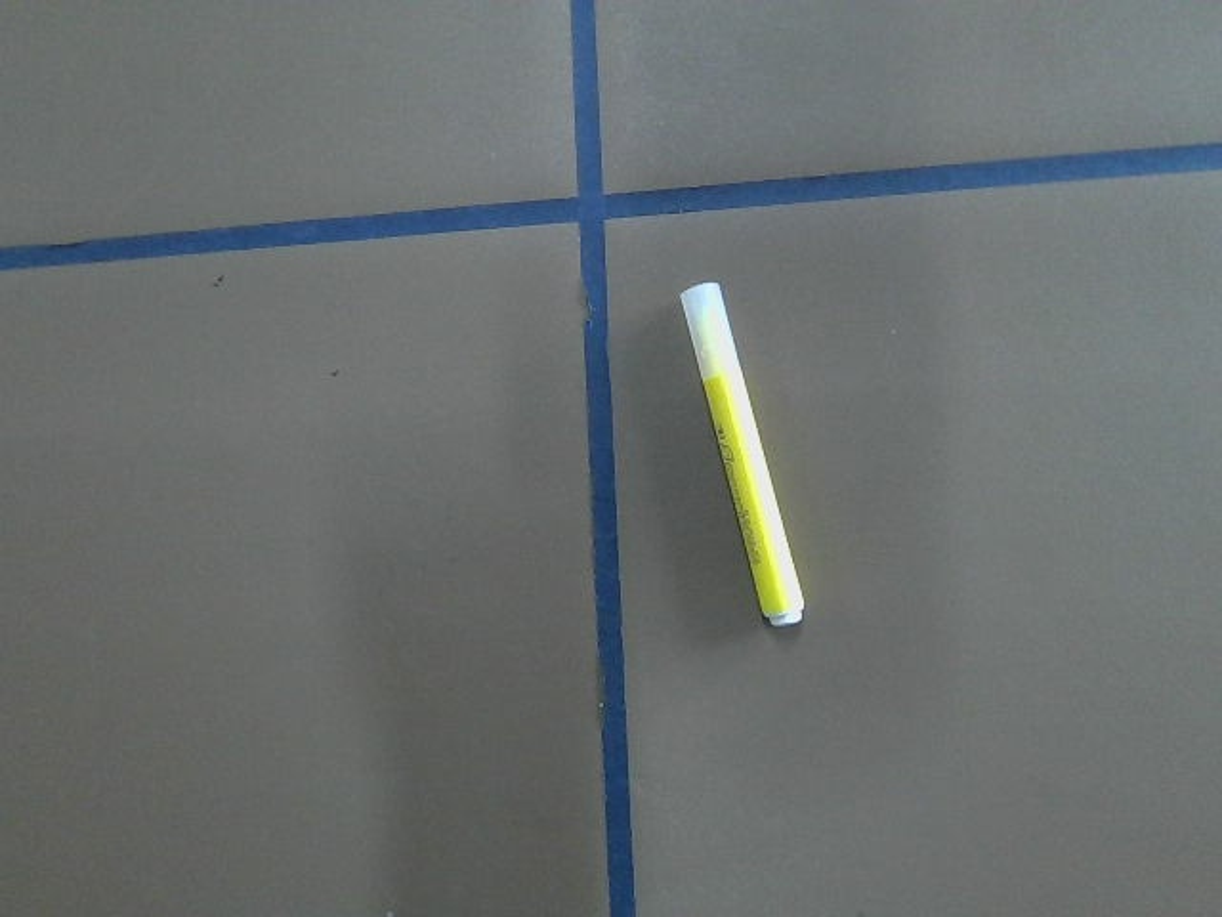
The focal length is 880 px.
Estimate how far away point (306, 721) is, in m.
0.360
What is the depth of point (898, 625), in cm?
33.7
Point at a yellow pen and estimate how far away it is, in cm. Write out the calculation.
Location: (753, 495)
Edges: (697, 284), (787, 624)
Span in the image = √((787 − 697)² + (624 − 284)²) = 352 px
Actual span ≈ 13.3 cm
Depth = focal length × actual span / span in the image = 880 × 13.3 / 352 = 33.2 cm
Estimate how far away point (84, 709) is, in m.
0.370
